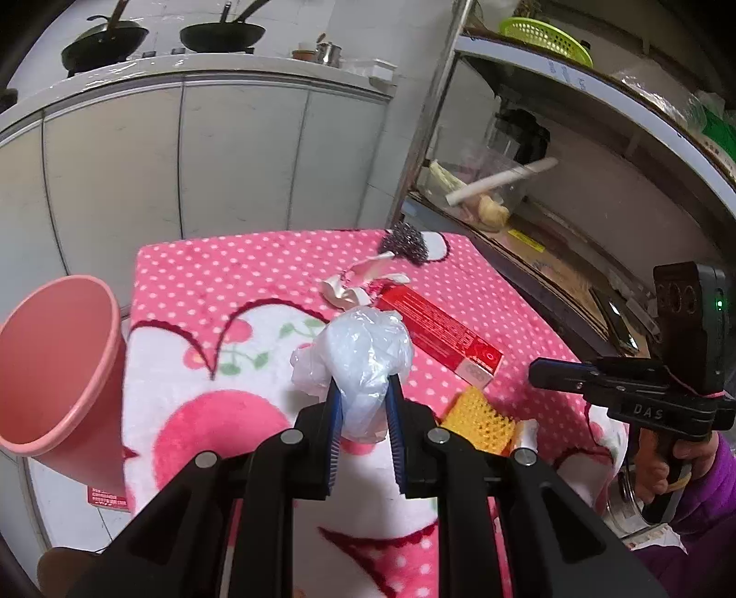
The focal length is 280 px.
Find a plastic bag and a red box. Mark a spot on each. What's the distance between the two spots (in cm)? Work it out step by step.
Plastic bag: at (366, 345), depth ≈ 11.7 cm
Red box: at (451, 343), depth ≈ 25.8 cm
Difference across the image ≈ 8.1 cm
Depth difference = 25.8 - 11.7 = 14.1 cm
Distance = √(difference across the image² + depth difference²) = √(8.1² + 14.1²) = 16.3 cm
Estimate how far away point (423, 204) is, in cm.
55.1
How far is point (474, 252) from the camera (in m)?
0.473
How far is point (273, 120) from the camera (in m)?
0.669
